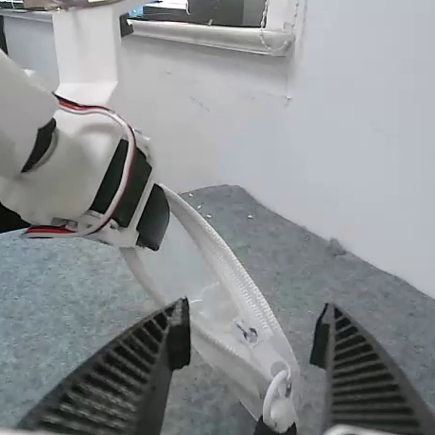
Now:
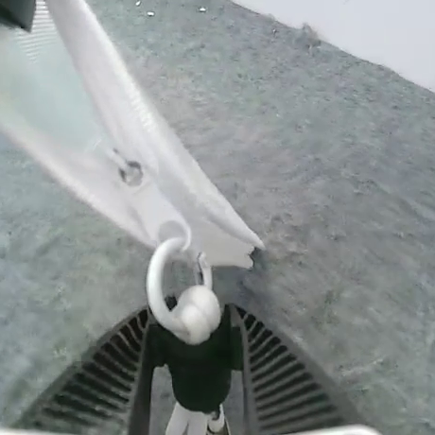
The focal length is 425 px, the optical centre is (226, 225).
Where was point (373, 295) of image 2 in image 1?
out of view
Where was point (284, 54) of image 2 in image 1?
[315, 259]
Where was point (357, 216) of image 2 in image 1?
hidden
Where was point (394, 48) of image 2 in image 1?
[408, 264]
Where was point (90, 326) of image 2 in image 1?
out of view
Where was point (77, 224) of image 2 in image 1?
hidden
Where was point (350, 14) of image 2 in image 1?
[369, 233]
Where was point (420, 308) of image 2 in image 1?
out of view
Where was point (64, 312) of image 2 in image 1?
out of view
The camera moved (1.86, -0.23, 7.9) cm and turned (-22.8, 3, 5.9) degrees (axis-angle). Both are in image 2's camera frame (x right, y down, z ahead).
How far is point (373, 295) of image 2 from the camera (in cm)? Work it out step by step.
Match in image 1: out of view, so can't triangulate
Estimated depth ≈ 29.2 cm
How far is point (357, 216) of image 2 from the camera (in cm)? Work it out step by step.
Match in image 1: hidden, so can't triangulate
Estimated depth ≈ 33.5 cm
